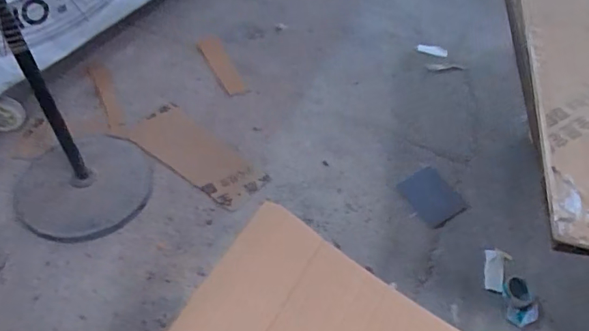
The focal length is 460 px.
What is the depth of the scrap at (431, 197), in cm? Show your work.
Edge pixels: (412, 173), (450, 219)
Real size ≈ 20.7 cm
Size in pixels = √((450 − 412)² + (219 − 173)²) = 60 px
Depth = focal length × real size ÷ size in pixels = 460 × 20.7 ÷ 60 = 158.7 cm
